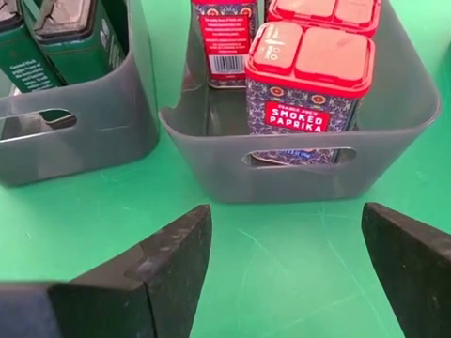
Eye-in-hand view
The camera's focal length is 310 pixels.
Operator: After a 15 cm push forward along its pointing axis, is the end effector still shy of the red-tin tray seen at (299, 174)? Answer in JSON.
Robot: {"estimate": false}
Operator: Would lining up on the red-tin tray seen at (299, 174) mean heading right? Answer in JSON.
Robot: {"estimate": true}
